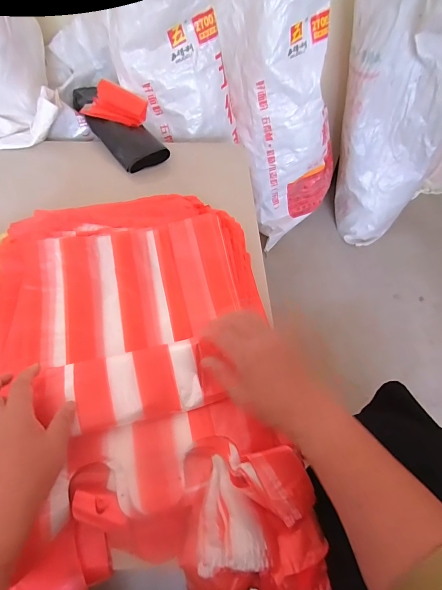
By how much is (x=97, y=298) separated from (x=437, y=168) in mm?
1452

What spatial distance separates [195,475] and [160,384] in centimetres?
11.5

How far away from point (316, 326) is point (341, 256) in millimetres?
261

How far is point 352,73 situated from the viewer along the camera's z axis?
0.96 metres

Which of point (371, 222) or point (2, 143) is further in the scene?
point (371, 222)

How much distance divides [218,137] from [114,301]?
0.59 meters

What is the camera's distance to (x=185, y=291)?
51.5cm

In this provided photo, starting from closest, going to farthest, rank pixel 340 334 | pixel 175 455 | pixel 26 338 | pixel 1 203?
1. pixel 175 455
2. pixel 26 338
3. pixel 1 203
4. pixel 340 334

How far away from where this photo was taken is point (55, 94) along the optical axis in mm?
741

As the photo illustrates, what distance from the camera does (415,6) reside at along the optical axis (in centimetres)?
77.4

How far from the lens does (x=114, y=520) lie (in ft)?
1.15

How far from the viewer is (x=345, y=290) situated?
1.13m

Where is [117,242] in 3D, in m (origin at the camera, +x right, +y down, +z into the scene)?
(-0.167, -0.084, 0.518)

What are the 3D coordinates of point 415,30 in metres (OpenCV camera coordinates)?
(0.433, -0.594, 0.790)

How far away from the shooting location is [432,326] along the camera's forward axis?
1086 millimetres

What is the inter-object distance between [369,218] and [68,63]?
40.20 inches

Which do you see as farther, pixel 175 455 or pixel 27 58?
pixel 27 58

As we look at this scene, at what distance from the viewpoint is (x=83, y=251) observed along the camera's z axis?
50.6 cm

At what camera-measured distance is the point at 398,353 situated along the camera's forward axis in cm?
105.2

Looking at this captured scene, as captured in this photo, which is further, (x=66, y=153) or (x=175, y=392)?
(x=66, y=153)

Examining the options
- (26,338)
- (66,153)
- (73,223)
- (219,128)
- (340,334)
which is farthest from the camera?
(340,334)

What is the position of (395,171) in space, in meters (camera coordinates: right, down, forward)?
(0.530, -0.379, 1.068)

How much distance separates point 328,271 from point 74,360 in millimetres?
924
